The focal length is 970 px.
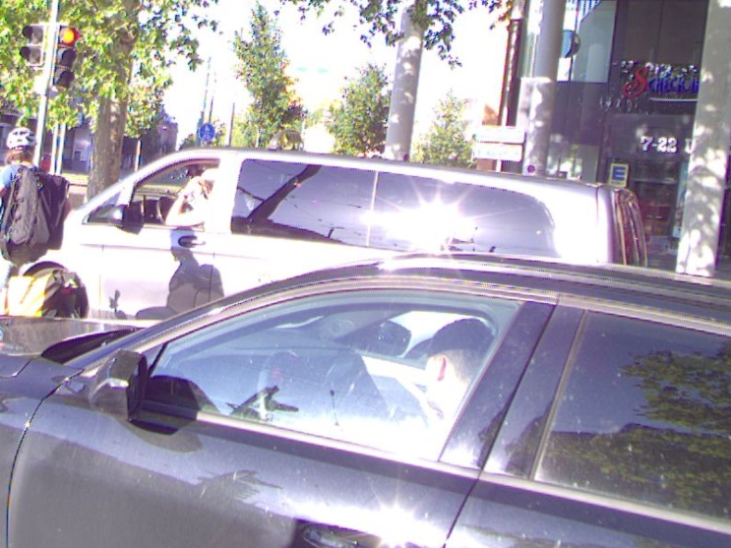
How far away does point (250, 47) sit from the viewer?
37.8m

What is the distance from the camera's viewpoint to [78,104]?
15.1 meters

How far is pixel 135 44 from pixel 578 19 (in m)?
29.6

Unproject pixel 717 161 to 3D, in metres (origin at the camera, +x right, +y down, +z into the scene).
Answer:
(8.03, -2.61, 24.71)

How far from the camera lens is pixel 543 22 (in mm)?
36470

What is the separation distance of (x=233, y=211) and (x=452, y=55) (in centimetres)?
1566

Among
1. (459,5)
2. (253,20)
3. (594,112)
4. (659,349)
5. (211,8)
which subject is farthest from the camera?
(594,112)

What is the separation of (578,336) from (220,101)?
51349 mm

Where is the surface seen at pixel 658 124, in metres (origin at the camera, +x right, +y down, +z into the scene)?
(9.96, -5.12, 36.31)

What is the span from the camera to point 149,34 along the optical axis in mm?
16182

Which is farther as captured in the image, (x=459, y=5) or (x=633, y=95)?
(x=633, y=95)

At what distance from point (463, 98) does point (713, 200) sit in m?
31.1

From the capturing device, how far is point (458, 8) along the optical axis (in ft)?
75.4

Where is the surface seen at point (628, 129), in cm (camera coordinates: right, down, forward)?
(916, -509, 3710)

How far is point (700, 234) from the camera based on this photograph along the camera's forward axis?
2486cm

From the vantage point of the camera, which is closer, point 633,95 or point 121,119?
point 121,119

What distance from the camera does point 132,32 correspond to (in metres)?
16.7

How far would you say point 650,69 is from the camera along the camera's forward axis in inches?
1477

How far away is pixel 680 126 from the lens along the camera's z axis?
35.8m

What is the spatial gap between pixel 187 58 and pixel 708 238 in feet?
46.3

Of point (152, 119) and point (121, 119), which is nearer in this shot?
point (121, 119)

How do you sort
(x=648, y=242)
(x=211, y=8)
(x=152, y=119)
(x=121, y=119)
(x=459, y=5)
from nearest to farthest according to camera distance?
1. (x=648, y=242)
2. (x=211, y=8)
3. (x=121, y=119)
4. (x=459, y=5)
5. (x=152, y=119)

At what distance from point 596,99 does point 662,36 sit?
4.11 meters
